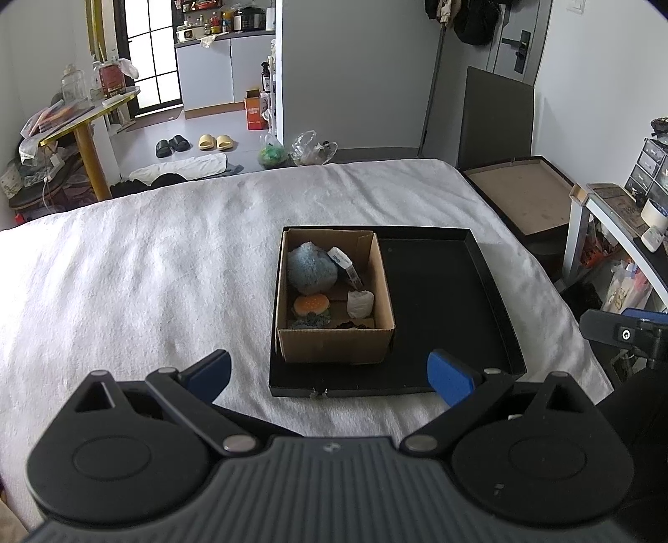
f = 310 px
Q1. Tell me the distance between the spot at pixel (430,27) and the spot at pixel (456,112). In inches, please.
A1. Roughly 21.0in.

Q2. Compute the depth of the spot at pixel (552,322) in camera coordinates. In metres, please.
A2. Roughly 0.486m.

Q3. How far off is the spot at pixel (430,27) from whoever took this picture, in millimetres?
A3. Roughly 1226mm.

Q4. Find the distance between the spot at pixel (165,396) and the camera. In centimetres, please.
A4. Roughly 7.3cm.

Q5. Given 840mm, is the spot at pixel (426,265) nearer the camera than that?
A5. Yes.

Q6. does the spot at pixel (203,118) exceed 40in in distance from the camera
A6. Yes.

